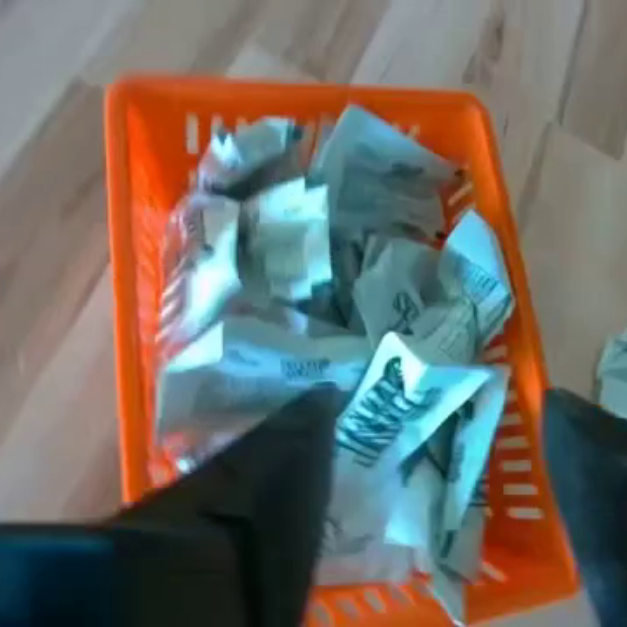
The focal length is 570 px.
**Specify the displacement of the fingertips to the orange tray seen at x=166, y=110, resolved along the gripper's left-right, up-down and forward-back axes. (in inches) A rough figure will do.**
3 inches left, then 2 inches up, then 3 inches forward

